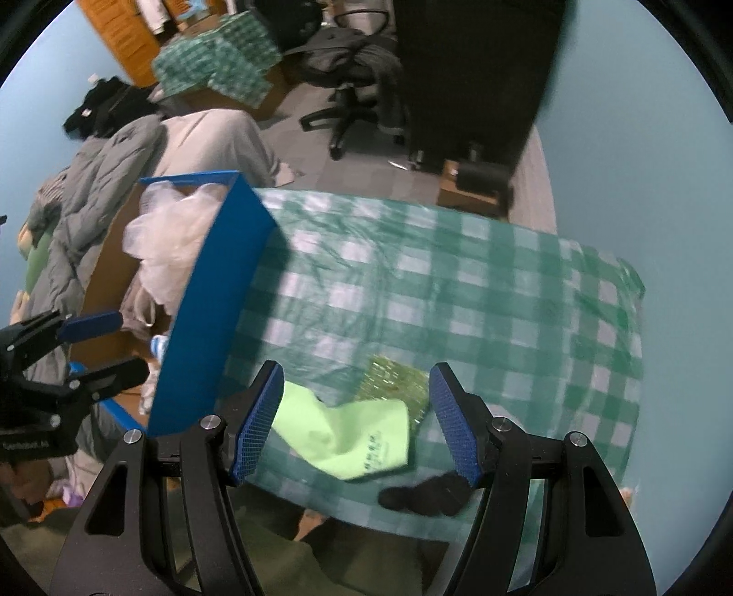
Prompt: Give me the depth of the green checked table located at column 458, row 298. Answer in millimeters. Leave out the unit.
Response: 303

Prompt: Does the black sock located at column 425, row 497 or point column 217, row 246 sit farther from the camera?
Response: point column 217, row 246

Prompt: Estimate the real-world distance between point column 239, row 157 and the black cabinet located at column 472, row 78. Answer in millimeters. Leave out the unit.
Response: 962

Prompt: I need to know: is the black cabinet located at column 472, row 78 over 300mm from the camera?
Response: Yes.

Prompt: Is the glittery green sponge located at column 399, row 380 in excess of 580mm from the lens?
Response: No.

